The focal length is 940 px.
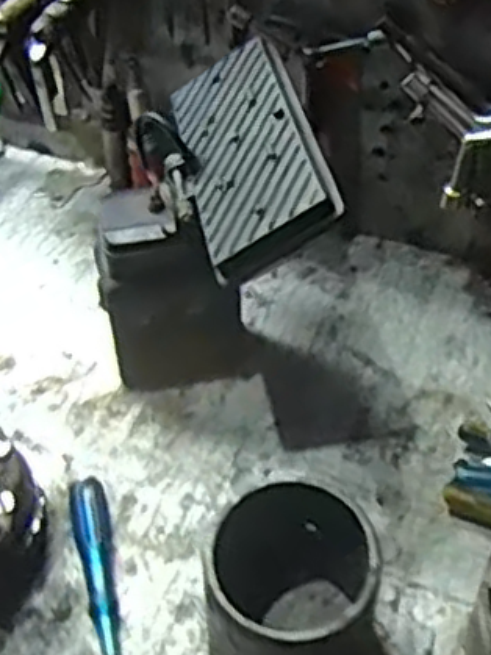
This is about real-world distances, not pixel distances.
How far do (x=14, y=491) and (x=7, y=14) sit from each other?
1.376 ft

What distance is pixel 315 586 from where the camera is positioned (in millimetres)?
723

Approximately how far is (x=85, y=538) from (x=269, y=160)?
307 millimetres

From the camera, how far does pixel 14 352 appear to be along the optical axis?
87.5 centimetres

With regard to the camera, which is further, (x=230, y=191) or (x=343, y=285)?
(x=343, y=285)

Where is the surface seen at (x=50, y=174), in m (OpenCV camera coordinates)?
(-0.221, -0.174, 1.053)

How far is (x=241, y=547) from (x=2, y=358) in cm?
32.0

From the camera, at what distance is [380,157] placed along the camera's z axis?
35.48 inches

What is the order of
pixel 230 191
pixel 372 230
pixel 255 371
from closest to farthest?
pixel 230 191
pixel 255 371
pixel 372 230

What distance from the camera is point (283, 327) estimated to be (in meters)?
0.898

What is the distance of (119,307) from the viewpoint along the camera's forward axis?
2.559 ft

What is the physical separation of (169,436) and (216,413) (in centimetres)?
4.5

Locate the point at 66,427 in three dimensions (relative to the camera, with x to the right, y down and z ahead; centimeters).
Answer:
(-15.3, 8.2, 82.9)

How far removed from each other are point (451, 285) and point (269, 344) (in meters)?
0.193

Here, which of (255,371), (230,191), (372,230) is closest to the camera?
(230,191)

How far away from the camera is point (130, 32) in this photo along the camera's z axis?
2.908 ft

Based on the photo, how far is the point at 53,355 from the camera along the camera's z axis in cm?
86.9

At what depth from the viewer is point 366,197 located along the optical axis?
947mm

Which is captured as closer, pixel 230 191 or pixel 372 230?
pixel 230 191

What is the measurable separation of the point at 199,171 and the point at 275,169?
7.7 cm

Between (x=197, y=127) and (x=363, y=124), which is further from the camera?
(x=363, y=124)

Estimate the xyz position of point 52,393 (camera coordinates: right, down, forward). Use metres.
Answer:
(-0.170, 0.055, 0.850)

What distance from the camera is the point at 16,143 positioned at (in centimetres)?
105.0
